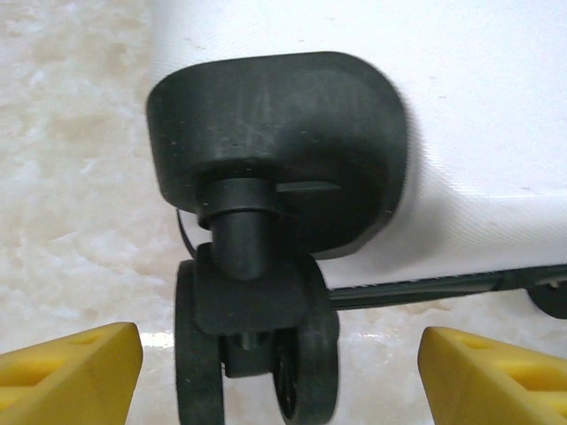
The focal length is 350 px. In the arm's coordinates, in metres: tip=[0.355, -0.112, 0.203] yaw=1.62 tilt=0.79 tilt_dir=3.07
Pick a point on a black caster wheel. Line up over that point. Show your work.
Black caster wheel: pixel (306, 369)
Spot straight below the gripper: (280, 342)
Gap right in the image ≈ 0.004 m
Gap up in the image ≈ -0.005 m
Image right, in the arm's axes = (cos(yaw), sin(yaw)) = (cos(1.62), sin(1.62)) = (-0.049, 0.999)
Image up, in the arm's axes = (-sin(yaw), cos(yaw)) = (-0.999, -0.049)
Move = gap right · image right + gap up · image up = 0.004 · (-0.049, 0.999) + (-0.005) · (-0.999, -0.049) = (0.005, 0.004) m
Goal = tip + move = (0.355, -0.112) + (0.005, 0.004) = (0.360, -0.108) m
Distance to move = √(0.005² + 0.004²) = 0.006 m
Lined up already (within 0.02 m)? 0.006 < 0.02, so yes
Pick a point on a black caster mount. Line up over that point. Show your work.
Black caster mount: pixel (282, 150)
Spot straight below the gripper: (280, 342)
Gap right in the image ≈ -0.005 m
Gap up in the image ≈ 0.038 m
Image right, in the arm's axes = (cos(yaw), sin(yaw)) = (cos(1.62), sin(1.62)) = (-0.049, 0.999)
Image up, in the arm's axes = (-sin(yaw), cos(yaw)) = (-0.999, -0.049)
Move = gap right · image right + gap up · image up = -0.005 · (-0.049, 0.999) + 0.038 · (-0.999, -0.049) = (-0.038, -0.007) m
Goal = tip + move = (0.355, -0.112) + (-0.038, -0.007) = (0.317, -0.119) m
Distance to move = √((-0.038)² + (-0.007)²) = 0.039 m
Lined up already (within 0.02 m)? 0.039 ≥ 0.02, so no
